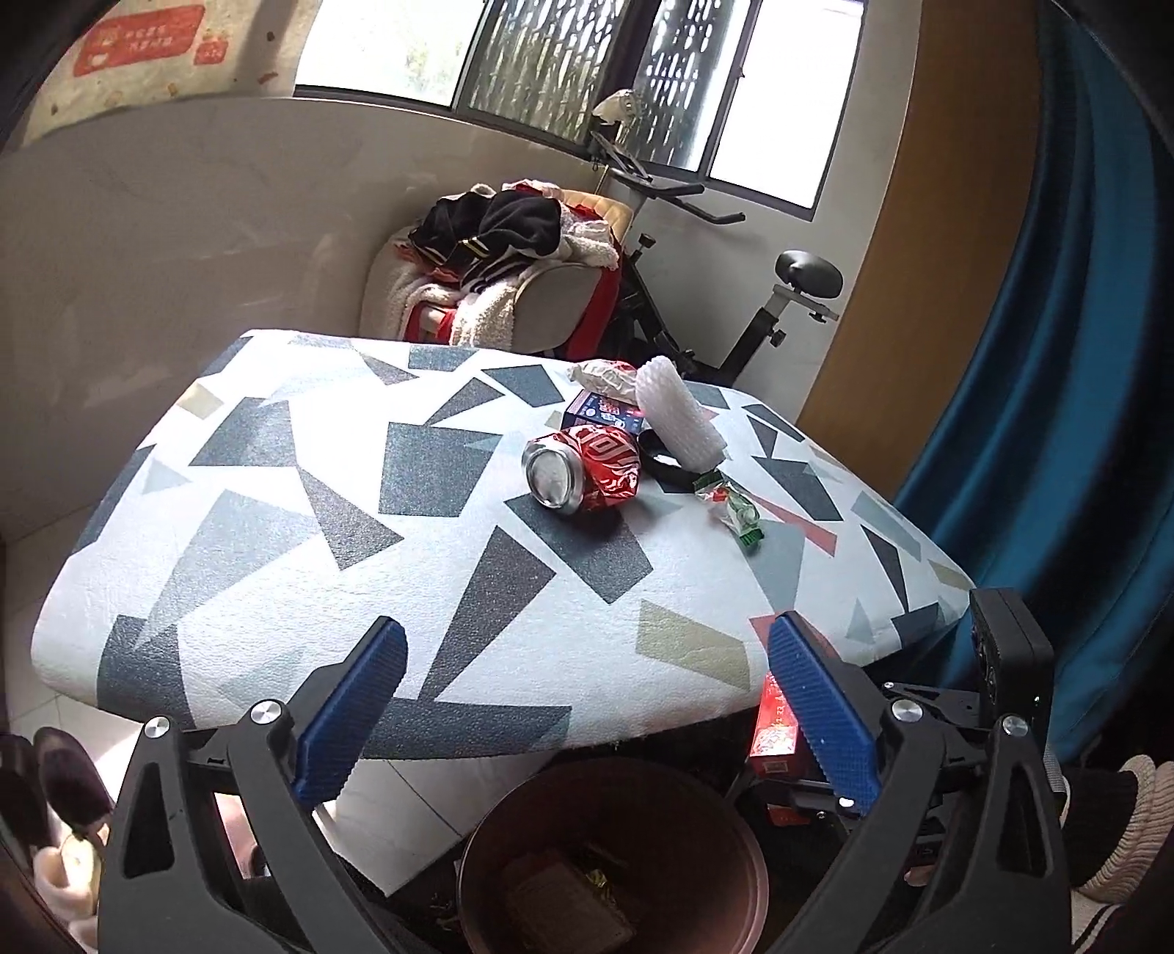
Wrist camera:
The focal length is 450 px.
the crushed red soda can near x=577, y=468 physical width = 100 millimetres
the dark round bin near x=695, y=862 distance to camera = 332 millimetres
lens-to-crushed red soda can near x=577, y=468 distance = 346 millimetres
